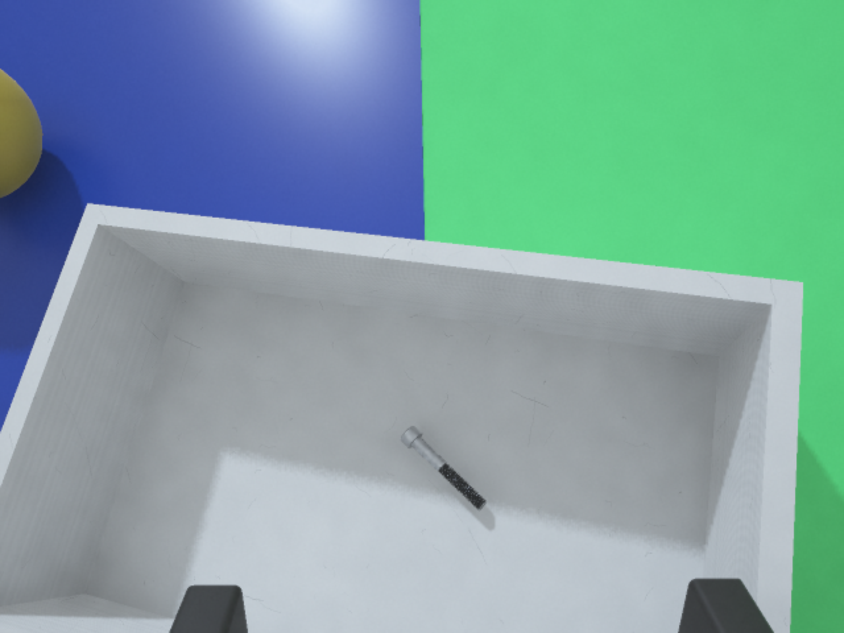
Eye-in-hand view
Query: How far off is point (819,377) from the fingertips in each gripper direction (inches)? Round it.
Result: 4 inches to the right; 0 inches up; 3 inches forward.
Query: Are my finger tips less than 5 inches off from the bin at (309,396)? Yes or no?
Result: Yes.
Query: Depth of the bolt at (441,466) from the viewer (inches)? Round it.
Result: About 7 inches.
